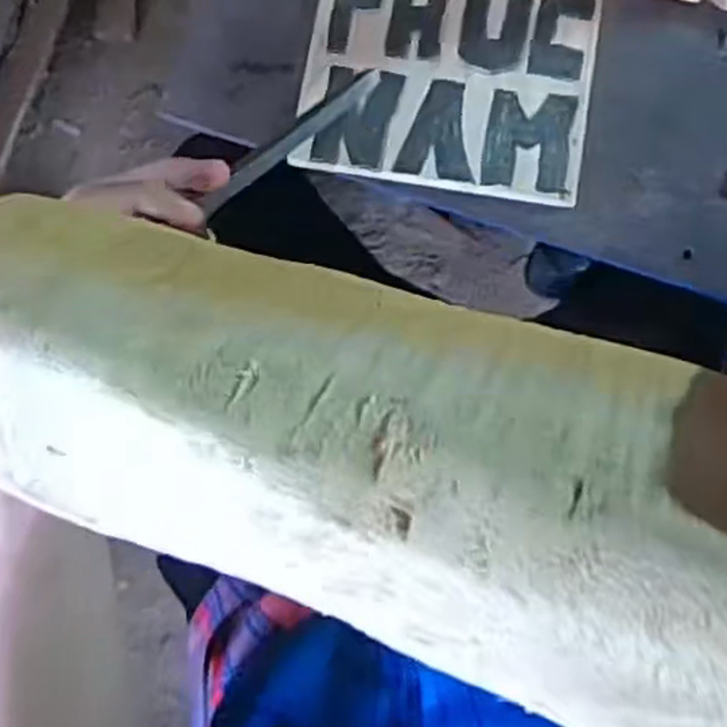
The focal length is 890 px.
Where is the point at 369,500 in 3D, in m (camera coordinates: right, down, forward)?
(0.001, 0.018, 0.128)

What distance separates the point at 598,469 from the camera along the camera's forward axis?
0.404ft

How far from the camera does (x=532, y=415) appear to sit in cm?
13.1

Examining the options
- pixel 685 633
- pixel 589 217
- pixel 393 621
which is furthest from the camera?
pixel 589 217

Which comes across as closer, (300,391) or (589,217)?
(300,391)

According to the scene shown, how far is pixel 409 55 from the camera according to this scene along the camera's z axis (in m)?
0.543

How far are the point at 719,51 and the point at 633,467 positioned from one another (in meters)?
0.506

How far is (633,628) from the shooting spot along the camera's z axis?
0.117 meters

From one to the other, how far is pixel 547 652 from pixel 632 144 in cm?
47.1

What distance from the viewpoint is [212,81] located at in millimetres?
563

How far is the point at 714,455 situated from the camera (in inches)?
5.02

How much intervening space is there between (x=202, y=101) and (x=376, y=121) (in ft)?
0.378

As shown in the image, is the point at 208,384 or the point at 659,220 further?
the point at 659,220

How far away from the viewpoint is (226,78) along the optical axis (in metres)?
0.564

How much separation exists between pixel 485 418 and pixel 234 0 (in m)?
0.509

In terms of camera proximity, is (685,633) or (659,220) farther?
(659,220)

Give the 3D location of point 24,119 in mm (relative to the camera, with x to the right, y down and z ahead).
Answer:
(-484, -352, 1260)

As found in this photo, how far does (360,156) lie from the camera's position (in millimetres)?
541

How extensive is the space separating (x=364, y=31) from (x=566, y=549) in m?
0.488

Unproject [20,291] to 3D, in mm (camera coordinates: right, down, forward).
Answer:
(-55, -12, 145)

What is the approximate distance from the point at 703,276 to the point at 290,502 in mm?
469

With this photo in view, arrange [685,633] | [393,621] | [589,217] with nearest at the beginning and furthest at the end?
[685,633], [393,621], [589,217]

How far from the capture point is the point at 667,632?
11.5 centimetres
